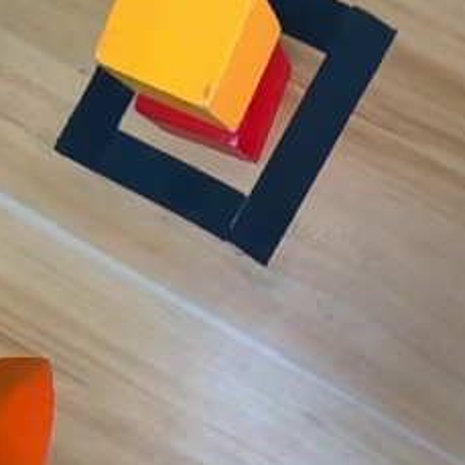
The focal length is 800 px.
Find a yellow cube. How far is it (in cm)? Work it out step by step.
Location: (189, 33)
Edge pixels: (115, 4), (264, 68)
Span in the image = √((264 - 115)² + (68 - 4)²) = 162 px
Physical span ≈ 5.1 cm
Distance = focal length × physical span / span in the image = 800 × 5.1 / 162 = 25.2 cm
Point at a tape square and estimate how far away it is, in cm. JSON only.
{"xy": [301, 141], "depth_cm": 31.0}
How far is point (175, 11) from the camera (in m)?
0.236
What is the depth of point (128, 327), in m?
0.326
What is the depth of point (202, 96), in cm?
23.6
